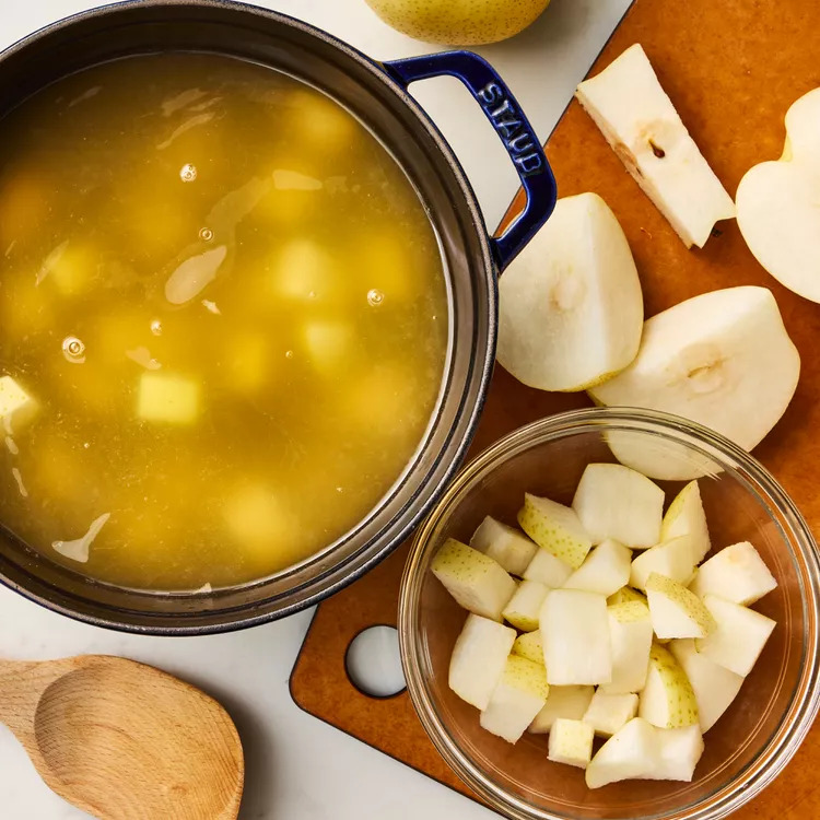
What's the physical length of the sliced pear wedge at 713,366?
85 mm
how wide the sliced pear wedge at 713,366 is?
61 mm
